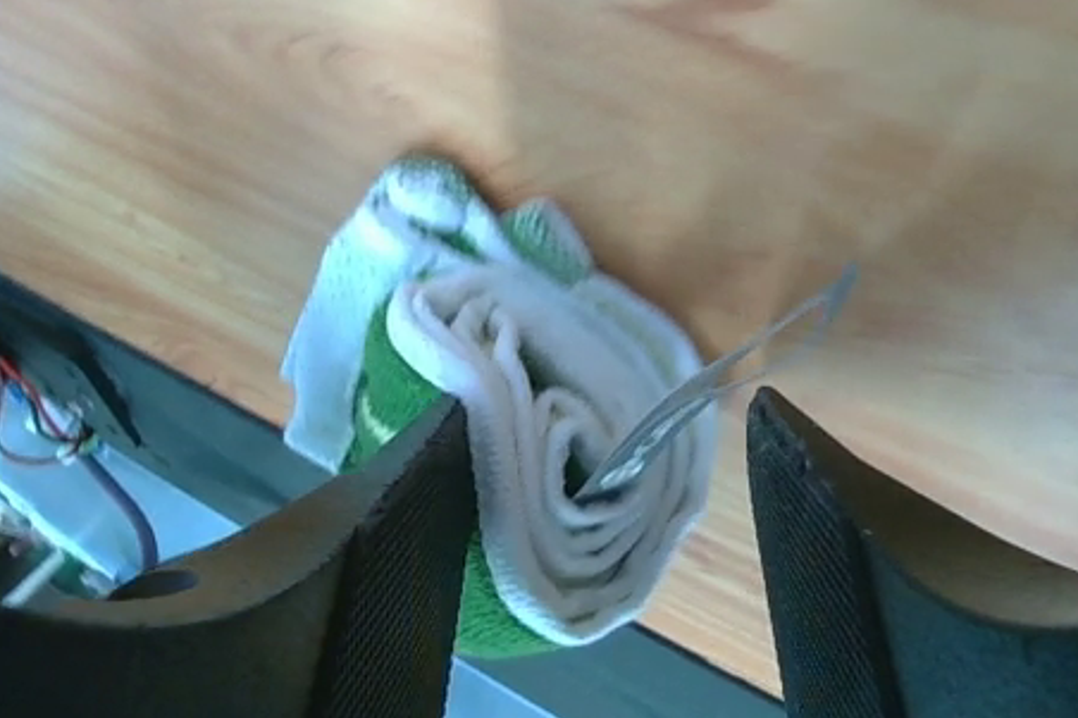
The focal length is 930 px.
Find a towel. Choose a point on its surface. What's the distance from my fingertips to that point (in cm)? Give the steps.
Where the fingertips would meet: pixel (615, 406), depth ≈ 14.9 cm
Towel: pixel (444, 296), depth ≈ 15.1 cm
Forward = object depth - fingertip depth = 15.1 - 14.9 = 0.2 cm
Right of the fingertips ≈ -2.8 cm
Down from the fingertips ≈ -1.8 cm
Straight-line distance = √(forward² + right² + down²) = √(0.2² + (-2.8)² + (-1.8)²) = 3.3 cm
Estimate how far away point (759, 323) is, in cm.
14.9
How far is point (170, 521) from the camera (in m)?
0.489
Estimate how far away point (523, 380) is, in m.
0.142
